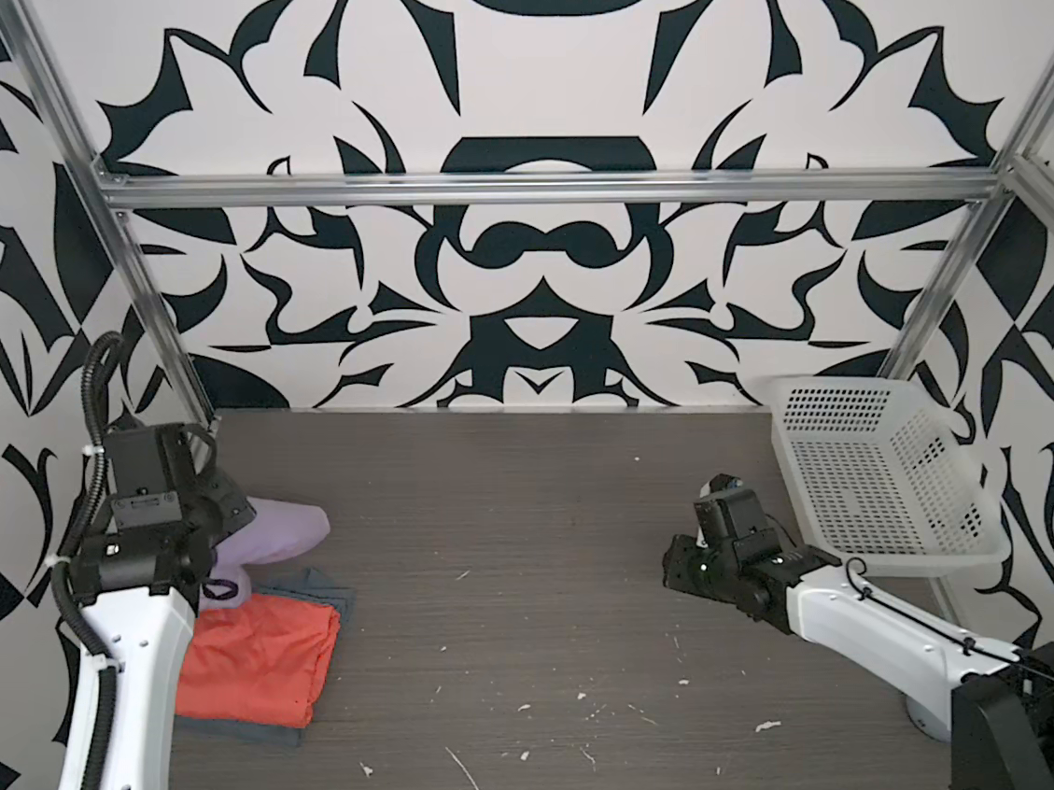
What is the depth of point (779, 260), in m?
1.062
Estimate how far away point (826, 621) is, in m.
0.600
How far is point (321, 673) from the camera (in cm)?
88.6
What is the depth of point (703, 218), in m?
1.011
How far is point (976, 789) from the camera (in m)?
0.469
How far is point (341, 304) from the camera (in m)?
1.124
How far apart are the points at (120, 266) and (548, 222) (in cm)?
62.2
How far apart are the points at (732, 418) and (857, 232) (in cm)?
35.2
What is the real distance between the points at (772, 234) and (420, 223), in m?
0.512
